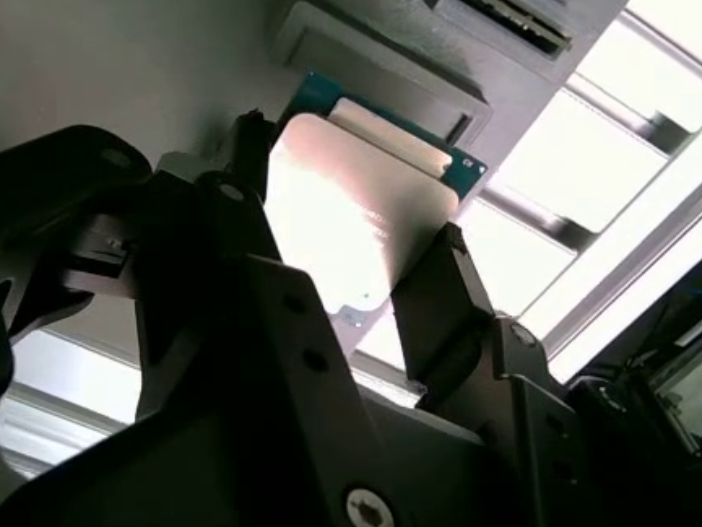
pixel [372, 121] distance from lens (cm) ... 14.3
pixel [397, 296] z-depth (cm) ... 16.3
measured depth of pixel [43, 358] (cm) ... 22.7
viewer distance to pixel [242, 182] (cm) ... 12.0
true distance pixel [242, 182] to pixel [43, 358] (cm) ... 15.1
